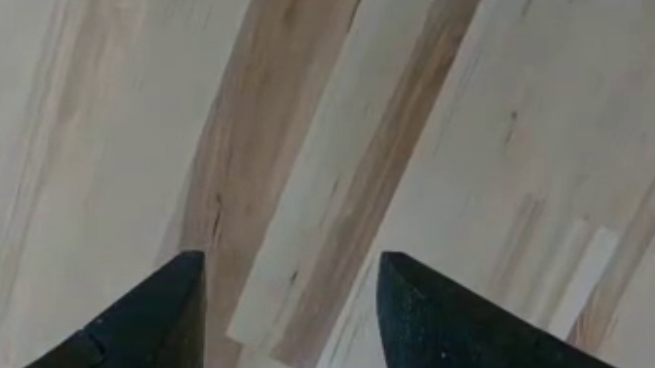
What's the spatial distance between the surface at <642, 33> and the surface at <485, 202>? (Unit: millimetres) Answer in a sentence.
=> The vector from the surface at <642, 33> to the surface at <485, 202> has a length of 86 mm.
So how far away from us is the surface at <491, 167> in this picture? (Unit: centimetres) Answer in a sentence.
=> From the lens, the surface at <491, 167> is about 26.8 cm away.
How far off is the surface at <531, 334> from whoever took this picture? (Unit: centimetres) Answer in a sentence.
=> The camera is separated from the surface at <531, 334> by 7.8 cm.
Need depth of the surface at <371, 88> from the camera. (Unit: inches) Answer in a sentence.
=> The surface at <371, 88> has a depth from the camera of 10.6 in.
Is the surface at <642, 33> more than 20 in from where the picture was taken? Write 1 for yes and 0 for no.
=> 0
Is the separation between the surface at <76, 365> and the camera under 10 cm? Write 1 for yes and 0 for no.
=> 1
